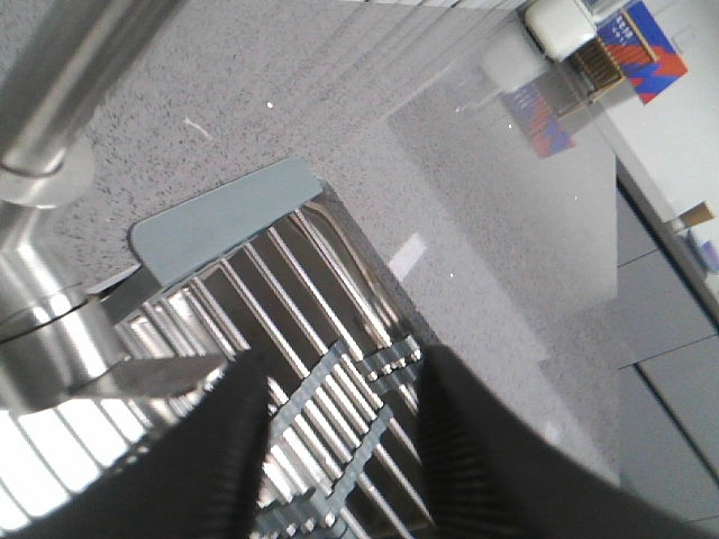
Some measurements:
Q: Can you tell me whether point column 191, row 120 or point column 452, row 483 is closer to the camera?
A: point column 452, row 483
Q: For this photo, is the rack near column 226, row 225 or point column 152, row 383 closer to the camera?
A: point column 152, row 383
Q: What's the range from the camera to point column 612, row 427? No need to be exact.
A: about 672 mm
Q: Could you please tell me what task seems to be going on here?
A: The gripper seems to be working over a slatted rack set into a speckled counter.
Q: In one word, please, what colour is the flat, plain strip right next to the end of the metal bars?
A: Grey
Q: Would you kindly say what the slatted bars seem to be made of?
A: The slatted bars seem to be made of metal.
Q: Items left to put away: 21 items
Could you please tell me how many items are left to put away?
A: There are 21 items left to put away.
